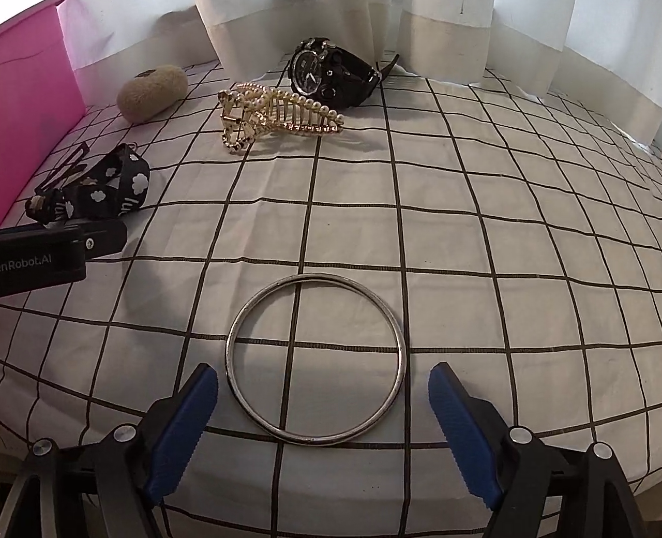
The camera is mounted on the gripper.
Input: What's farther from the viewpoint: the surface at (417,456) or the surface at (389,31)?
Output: surface at (389,31)
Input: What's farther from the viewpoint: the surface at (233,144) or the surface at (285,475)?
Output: surface at (233,144)
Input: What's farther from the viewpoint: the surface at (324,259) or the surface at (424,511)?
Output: surface at (324,259)
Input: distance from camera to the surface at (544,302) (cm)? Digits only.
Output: 13.2
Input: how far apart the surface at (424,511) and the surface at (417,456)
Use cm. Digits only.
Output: 2.2
